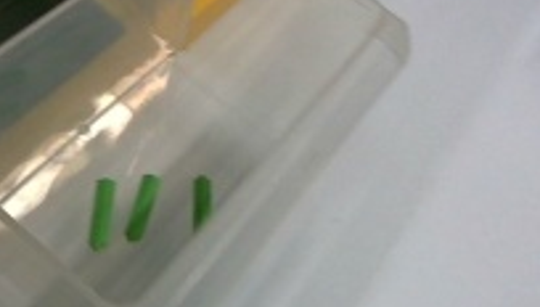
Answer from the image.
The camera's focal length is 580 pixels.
(1) Give the depth of the spot at (440, 17) relative to the camera. Use inches. A rough figure will do. Number only.
Solution: 13
(2) What's the depth to the spot at (358, 1)? Use inches. A rough figure will do. Number only.
Solution: 7
(3) From where this photo was taken, how far away is the spot at (464, 123)? Use inches. A rough figure will do. Number only.
Solution: 12
(4) The spot at (464, 123) is how far from the spot at (260, 25)? Use inches. A rough figure will do. Number only.
Solution: 5
(5) Tell me the distance from the viewpoint to the spot at (432, 149). Use inches. A rough figure will do. Number only.
Solution: 11
